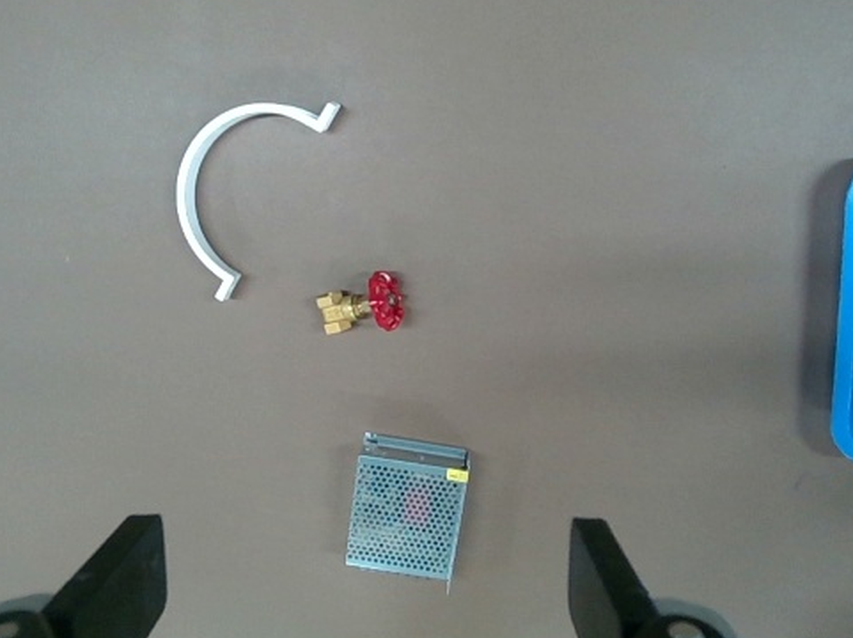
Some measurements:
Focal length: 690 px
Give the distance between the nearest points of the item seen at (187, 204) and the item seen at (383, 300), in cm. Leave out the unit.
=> 6.8
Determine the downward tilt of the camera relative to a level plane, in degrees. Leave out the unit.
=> 78
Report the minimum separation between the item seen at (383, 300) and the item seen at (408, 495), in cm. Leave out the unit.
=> 10.1
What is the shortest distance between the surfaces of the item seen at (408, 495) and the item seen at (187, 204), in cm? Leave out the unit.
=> 17.7
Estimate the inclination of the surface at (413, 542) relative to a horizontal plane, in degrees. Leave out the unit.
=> 2
